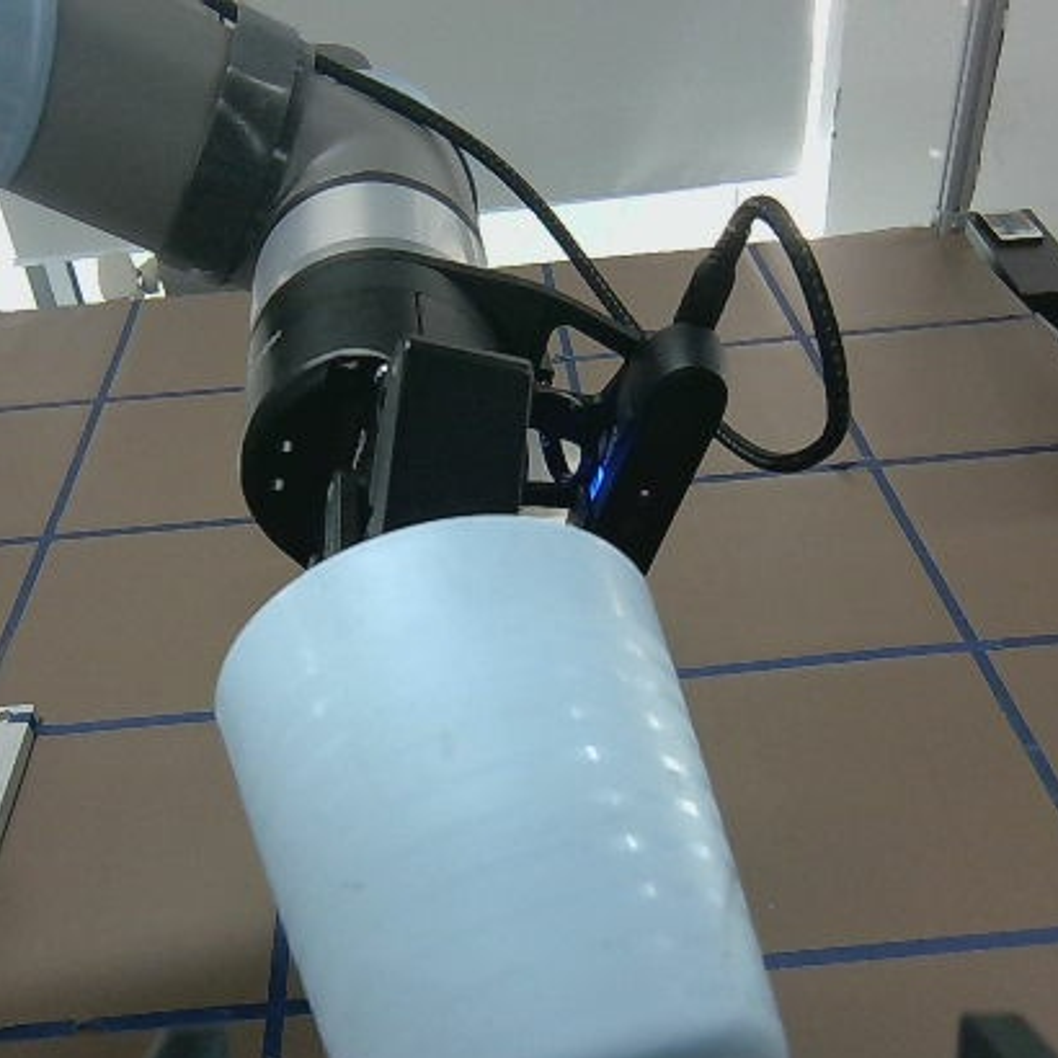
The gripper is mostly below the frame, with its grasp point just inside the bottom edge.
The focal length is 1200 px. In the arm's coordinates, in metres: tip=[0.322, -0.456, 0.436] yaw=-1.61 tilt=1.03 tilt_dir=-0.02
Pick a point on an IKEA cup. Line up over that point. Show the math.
IKEA cup: pixel (496, 876)
Going straight down, the gripper lands at: (586, 1051)
Error right in the image ≈ -0.011 m
Error up in the image ≈ 0.023 m
Image right, in the arm's axes = (cos(yaw), sin(yaw)) = (cos(-1.61), sin(-1.61)) = (-0.039, -0.999)
Image up, in the arm's axes = (-sin(yaw), cos(yaw)) = (0.999, -0.039)
Move = error right * image right + error up * image up = -0.011 * (-0.039, -0.999) + 0.023 * (0.999, -0.039) = (0.023, 0.010) m
Target = tip + move = (0.322, -0.456) + (0.023, 0.010) = (0.345, -0.446) m
Distance to move = sqrt(0.023^2 + 0.010^2) = 0.025 m
Lined up before the move (within 0.02 m)? 0.025 >= 0.02, so no
